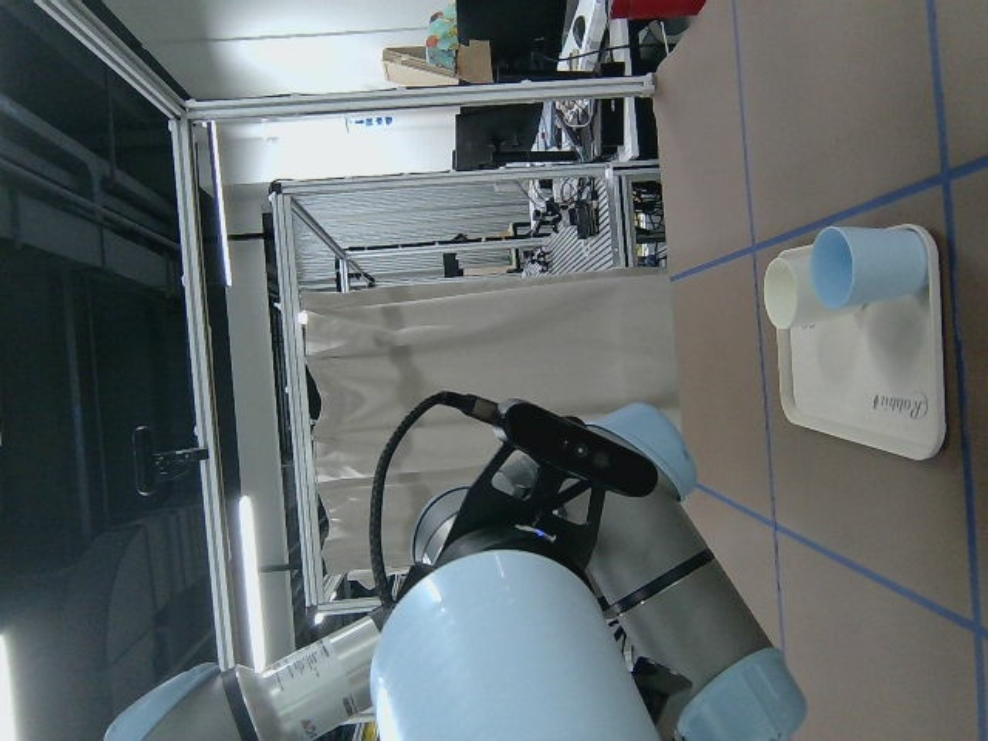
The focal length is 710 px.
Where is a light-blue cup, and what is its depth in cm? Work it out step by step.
Position in the image: (859, 266)
Endpoints: (869, 229), (869, 301)
Size in the image = 301 − 229 = 72 px
Real size ≈ 6.4 cm
Depth = focal length × real size ÷ size in the image = 710 × 6.4 ÷ 72 = 63.1 cm
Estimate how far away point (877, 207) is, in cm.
72.0
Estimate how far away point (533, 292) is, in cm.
196.8
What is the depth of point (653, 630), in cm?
41.1
